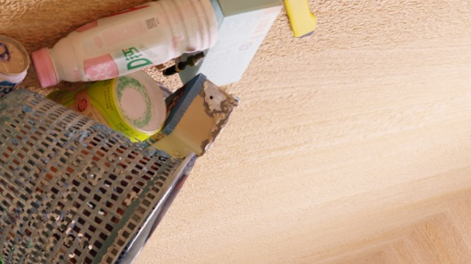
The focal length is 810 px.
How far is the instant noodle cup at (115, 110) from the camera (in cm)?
93.3
